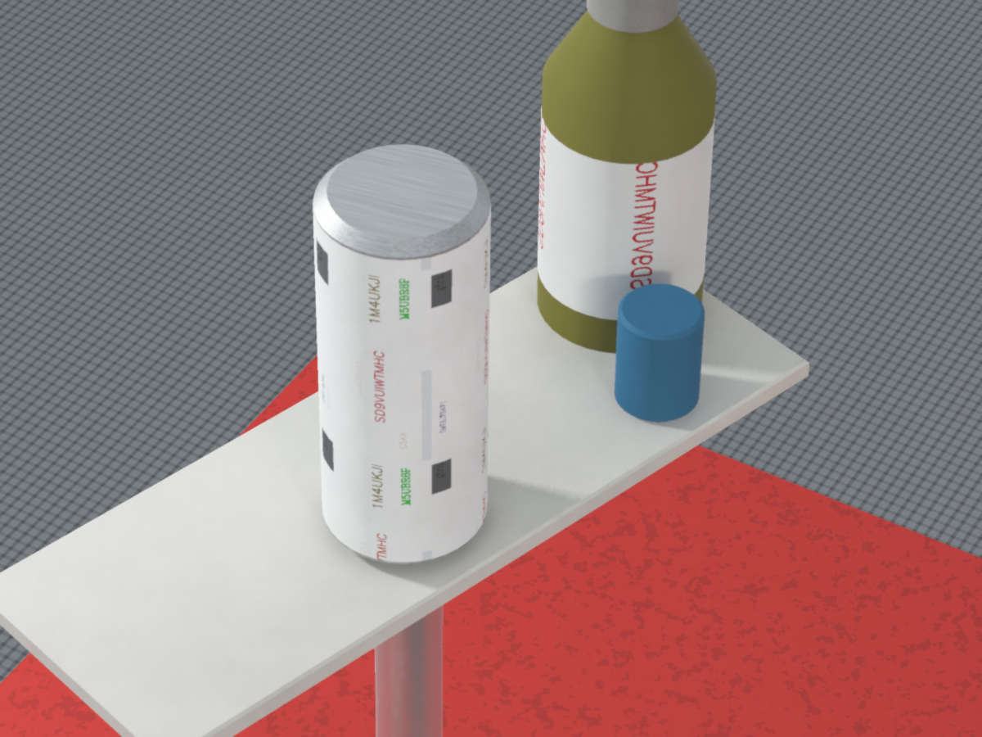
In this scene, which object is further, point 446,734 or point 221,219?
point 221,219

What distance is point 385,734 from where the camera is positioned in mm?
1195

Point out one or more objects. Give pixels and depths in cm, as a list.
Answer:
- cylinder (659, 352): 111.9 cm

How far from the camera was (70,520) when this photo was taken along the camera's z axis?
2.470 meters

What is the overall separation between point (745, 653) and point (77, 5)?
1650 millimetres

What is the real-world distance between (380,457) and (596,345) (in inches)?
5.39

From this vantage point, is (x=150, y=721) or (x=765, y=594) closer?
(x=150, y=721)

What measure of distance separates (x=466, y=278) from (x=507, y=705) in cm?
42.0

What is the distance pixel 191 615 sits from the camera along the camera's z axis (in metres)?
1.071

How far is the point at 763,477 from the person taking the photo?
150.6 cm

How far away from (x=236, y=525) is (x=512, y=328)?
133mm

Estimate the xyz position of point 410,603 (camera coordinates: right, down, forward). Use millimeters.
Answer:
(-25, 74, 1076)

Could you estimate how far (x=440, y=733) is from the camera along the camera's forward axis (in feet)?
3.941

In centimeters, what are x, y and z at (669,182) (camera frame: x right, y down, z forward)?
(5.9, -6.1, 112.2)

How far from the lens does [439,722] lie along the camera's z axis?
3.923 feet

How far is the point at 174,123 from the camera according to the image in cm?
282.5

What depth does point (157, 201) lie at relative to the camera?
2.747 meters

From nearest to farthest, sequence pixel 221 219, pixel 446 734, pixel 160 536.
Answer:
pixel 160 536 < pixel 446 734 < pixel 221 219
